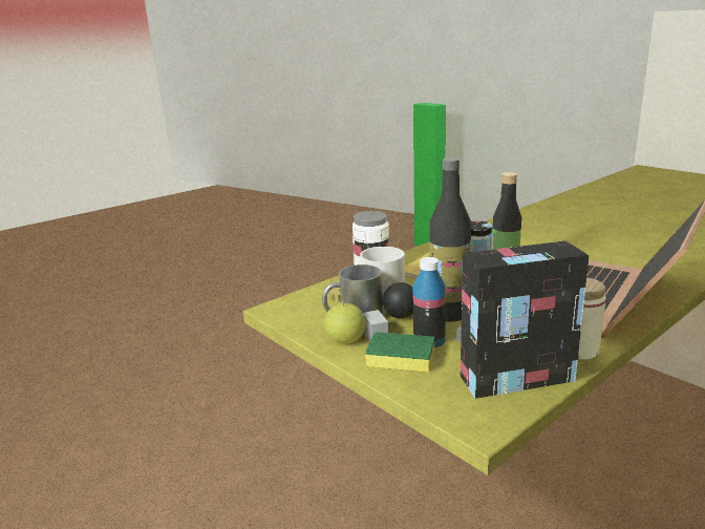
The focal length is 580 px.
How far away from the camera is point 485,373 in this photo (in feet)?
2.79

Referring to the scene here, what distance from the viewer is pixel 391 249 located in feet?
3.99

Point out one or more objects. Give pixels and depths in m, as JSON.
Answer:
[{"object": "block", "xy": [375, 323], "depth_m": 1.019}, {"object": "sponge", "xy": [401, 352], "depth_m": 0.944}, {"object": "mug", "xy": [358, 290], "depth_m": 1.060}, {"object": "box", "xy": [521, 317], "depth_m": 0.827}]

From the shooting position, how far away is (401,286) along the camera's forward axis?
1091mm

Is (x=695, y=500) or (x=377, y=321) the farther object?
(x=695, y=500)

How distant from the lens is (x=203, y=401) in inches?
92.49

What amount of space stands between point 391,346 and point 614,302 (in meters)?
0.47

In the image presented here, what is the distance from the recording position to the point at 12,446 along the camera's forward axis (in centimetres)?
215.9

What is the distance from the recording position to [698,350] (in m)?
2.20

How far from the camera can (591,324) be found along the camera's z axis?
2.994ft

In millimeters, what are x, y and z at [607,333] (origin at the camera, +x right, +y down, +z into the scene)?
(446, 120, 994)

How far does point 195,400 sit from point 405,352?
1634mm

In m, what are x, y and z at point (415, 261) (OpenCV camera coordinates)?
(0.150, -0.006, 1.355)

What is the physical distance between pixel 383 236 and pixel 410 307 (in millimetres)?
234

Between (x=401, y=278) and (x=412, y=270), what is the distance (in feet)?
0.47

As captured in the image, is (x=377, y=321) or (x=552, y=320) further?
(x=377, y=321)

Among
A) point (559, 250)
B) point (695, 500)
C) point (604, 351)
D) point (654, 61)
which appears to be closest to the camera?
point (559, 250)

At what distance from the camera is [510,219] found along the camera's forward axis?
46.99 inches
